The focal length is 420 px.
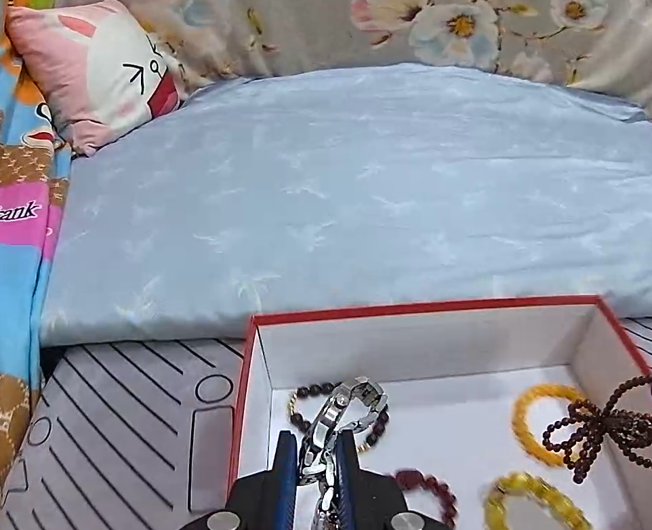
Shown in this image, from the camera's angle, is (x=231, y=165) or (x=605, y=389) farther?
(x=231, y=165)

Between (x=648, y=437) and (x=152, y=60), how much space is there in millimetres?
964

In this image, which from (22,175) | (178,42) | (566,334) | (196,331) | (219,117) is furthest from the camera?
(178,42)

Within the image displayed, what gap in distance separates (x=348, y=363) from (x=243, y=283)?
0.338 ft

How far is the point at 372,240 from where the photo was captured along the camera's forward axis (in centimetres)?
35.0

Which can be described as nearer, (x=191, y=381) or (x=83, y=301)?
(x=191, y=381)

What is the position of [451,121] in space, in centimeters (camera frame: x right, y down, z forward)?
(21.1, -24.9, 66.0)

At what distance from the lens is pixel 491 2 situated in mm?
800

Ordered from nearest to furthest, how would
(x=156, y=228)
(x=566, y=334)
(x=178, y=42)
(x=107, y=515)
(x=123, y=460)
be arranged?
(x=107, y=515), (x=123, y=460), (x=566, y=334), (x=156, y=228), (x=178, y=42)

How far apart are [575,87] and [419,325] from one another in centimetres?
104.9

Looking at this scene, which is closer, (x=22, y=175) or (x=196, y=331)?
(x=196, y=331)

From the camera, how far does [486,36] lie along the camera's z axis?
868mm

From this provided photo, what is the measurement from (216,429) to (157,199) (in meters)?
0.295

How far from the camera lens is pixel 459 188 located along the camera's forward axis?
43.5 cm

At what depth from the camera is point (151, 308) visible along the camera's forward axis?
29.2 cm

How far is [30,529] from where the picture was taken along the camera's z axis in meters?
0.171

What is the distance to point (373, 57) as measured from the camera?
93.0cm

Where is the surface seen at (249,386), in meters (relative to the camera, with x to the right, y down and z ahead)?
(-0.039, 0.062, 0.204)

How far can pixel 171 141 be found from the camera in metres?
0.627

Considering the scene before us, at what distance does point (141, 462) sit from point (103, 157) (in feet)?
1.844

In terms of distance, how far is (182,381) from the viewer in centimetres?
27.6

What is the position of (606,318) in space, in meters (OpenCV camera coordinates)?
(0.184, 0.027, 0.226)

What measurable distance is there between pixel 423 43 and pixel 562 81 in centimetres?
39.3
